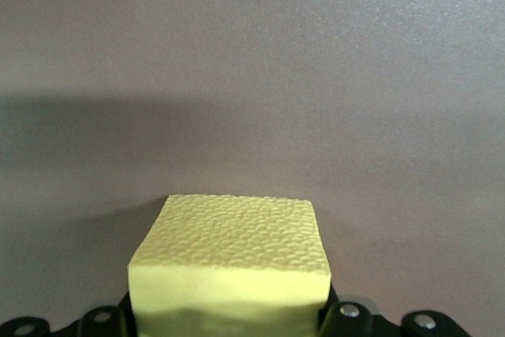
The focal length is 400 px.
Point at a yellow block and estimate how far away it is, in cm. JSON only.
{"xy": [229, 272], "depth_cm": 11.1}
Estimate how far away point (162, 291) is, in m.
0.112
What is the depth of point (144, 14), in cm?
15.8
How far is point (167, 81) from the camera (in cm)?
16.3
